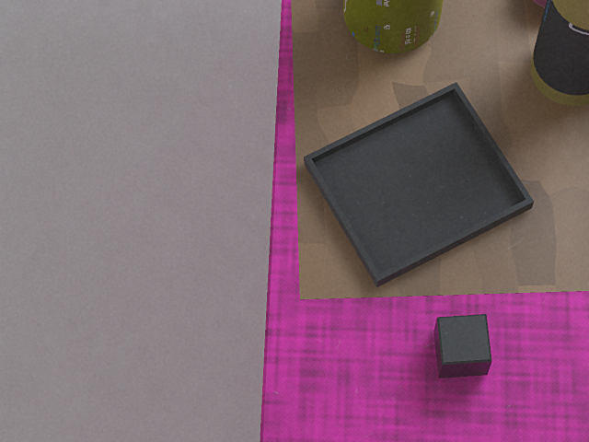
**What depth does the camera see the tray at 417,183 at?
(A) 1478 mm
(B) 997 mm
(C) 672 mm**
B

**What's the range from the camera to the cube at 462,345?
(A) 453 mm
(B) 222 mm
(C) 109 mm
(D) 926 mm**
D

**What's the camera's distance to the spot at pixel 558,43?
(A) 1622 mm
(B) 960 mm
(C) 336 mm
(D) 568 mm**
B

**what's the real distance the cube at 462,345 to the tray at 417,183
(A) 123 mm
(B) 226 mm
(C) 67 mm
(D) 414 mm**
A

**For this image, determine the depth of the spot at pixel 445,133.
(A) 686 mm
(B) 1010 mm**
B

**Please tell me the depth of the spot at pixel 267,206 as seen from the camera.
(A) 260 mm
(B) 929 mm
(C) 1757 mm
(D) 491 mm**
C

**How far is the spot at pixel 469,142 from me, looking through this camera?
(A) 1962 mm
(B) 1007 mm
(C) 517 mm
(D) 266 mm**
B

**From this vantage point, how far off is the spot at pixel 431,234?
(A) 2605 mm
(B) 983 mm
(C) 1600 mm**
B

